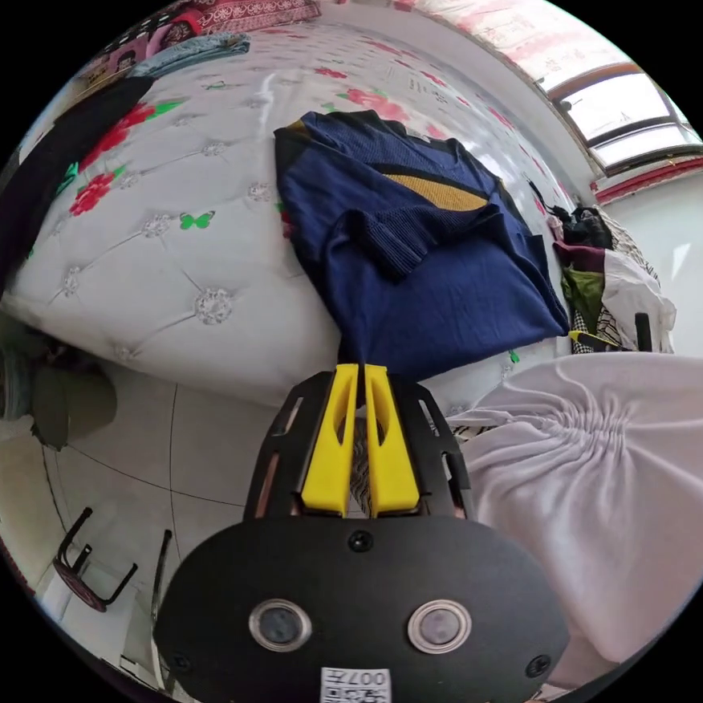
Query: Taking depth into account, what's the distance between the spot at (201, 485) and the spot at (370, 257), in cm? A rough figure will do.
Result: 122
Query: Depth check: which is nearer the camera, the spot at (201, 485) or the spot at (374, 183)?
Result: spot at (374, 183)
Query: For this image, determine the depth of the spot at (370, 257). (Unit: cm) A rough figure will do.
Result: 24
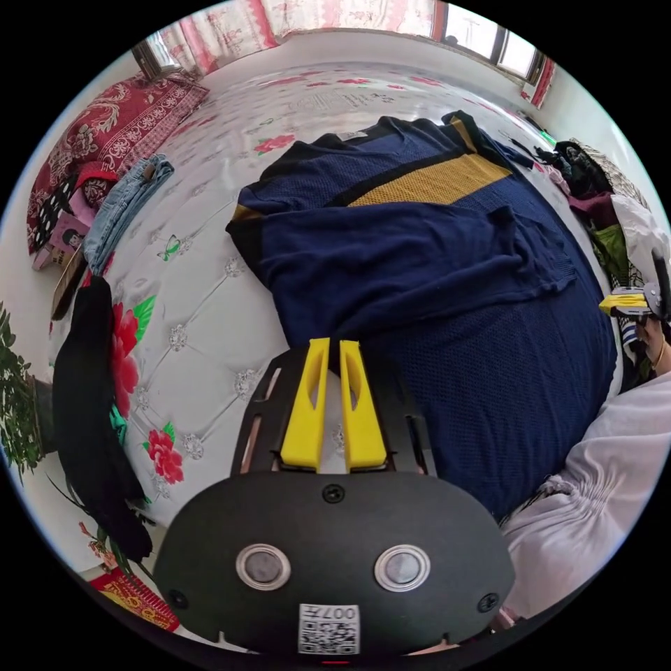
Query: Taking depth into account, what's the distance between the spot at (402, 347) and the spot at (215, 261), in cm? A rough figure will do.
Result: 27
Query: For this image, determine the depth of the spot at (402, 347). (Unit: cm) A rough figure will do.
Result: 20
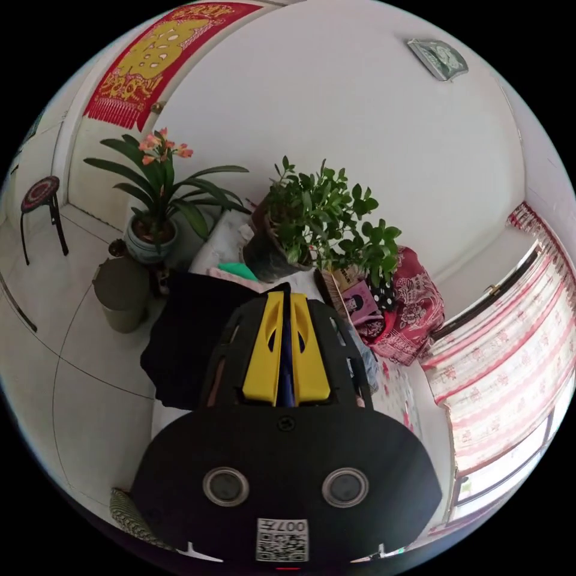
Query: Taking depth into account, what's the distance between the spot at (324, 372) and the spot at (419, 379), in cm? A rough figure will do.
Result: 201
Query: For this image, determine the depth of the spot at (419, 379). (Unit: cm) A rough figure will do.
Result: 131
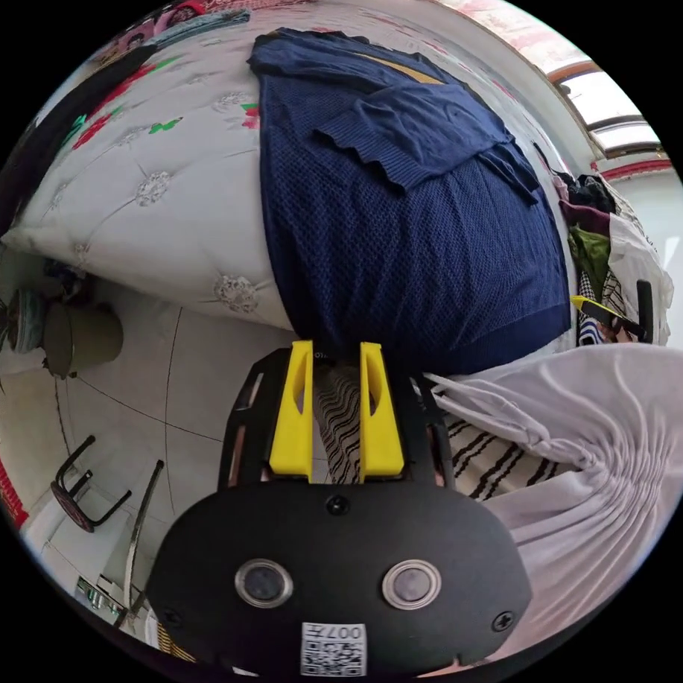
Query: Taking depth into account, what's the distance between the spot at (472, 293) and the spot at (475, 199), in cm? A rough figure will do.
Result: 14
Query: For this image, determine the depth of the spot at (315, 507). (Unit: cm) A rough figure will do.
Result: 4
